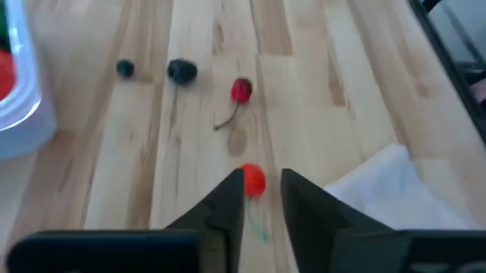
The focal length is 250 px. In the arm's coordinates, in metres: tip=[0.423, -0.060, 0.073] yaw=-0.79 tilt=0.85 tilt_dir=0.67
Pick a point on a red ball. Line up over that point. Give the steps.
Red ball: pixel (255, 180)
Where the gripper would land: (245, 218)
Gap right in the image ≈ 0.006 m
Gap up in the image ≈ 0.025 m
Image right, in the arm's axes = (cos(yaw), sin(yaw)) = (cos(-0.79), sin(-0.79)) = (0.704, -0.710)
Image up, in the arm's axes = (-sin(yaw), cos(yaw)) = (0.710, 0.704)
Move = gap right × image right + gap up × image up = 0.006 × (0.704, -0.710) + 0.025 × (0.710, 0.704) = (0.022, 0.013) m
New position = tip + move = (0.423, -0.060) + (0.022, 0.013) = (0.445, -0.047) m
Length of the move = √(0.022² + 0.013²) = 0.026 m
Lined up before the move (within 0.02 m)? 0.026 ≥ 0.02, so no
